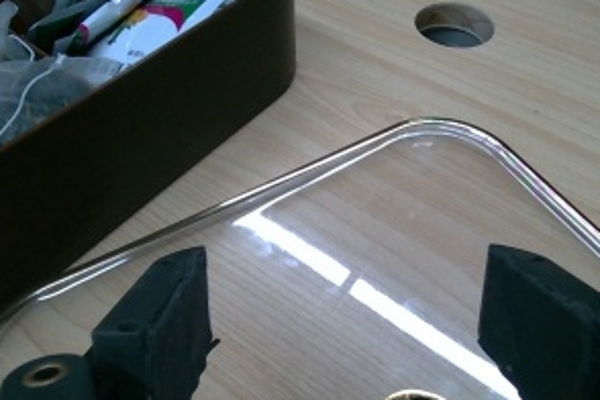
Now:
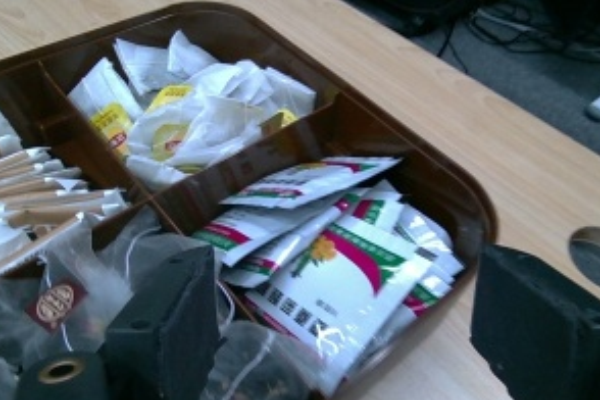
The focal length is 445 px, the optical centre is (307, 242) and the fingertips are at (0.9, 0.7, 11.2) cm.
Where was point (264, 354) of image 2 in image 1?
[52, 70]
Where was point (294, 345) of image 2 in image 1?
[90, 67]
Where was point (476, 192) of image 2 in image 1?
out of view
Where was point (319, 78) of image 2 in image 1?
out of view
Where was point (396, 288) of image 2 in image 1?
[198, 19]
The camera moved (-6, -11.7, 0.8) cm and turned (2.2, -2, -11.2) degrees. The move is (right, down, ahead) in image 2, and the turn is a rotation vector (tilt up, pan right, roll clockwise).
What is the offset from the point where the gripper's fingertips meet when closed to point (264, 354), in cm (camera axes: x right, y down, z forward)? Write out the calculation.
In image 1: (52, 70)
Lens distortion: small
With the camera's turn undone = (52, 70) rotated by (-2.2, 2, 11.2) degrees = (111, 49)
Disparity in y = 49 - 354 = -305 px
Pixels from centre = 49 - 242 = -193 px
Depth = (focal length · move down - pixels from centre · move ahead) / disparity = (445 · (-11.7) - (-193) · 0.8) / (-305) = (-5206.5 - (-154.4)) / (-305) = -5052.1 / (-305) = 16.6 cm
Right of the camera = (x - centre x) · depth / focal length = (264 - 307) · 16.6 / 445 = -1.6 cm
Down from the camera = (y - centre y) · depth / focal length = (354 - 242) · 16.6 / 445 = 4.2 cm
From the fingertips = (right, down, depth) - fingertips = (-1.6, 4.2, 16.6) - (0.9, 0.7, 11.2) = (-2.5, 3.5, 5.4) cm
If I closed now, would that point be between the fingertips? no
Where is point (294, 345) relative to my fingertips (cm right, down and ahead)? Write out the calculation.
In image 1: (90, 67)
Lens distortion: small
With the camera's turn undone = (90, 67) rotated by (-2.2, 2, 11.2) degrees = (147, 53)
Disparity in y = 53 - 345 = -292 px
Pixels from centre = 53 - 242 = -189 px
Depth = (focal length · move down - pixels from centre · move ahead) / disparity = (445 · (-11.7) - (-189) · 0.8) / (-292) = (-5206.5 - (-151.2)) / (-292) = -5055.3 / (-292) = 17.3 cm
Right of the camera = (x - centre x) · depth / focal length = (294 - 307) · 17.3 / 445 = -0.5 cm
Down from the camera = (y - centre y) · depth / focal length = (345 - 242) · 17.3 / 445 = 4.0 cm
From the fingertips = (right, down, depth) - fingertips = (-0.5, 4.0, 17.3) - (0.9, 0.7, 11.2) = (-1.4, 3.3, 6.1) cm
If I closed now, would that point be between the fingertips? no
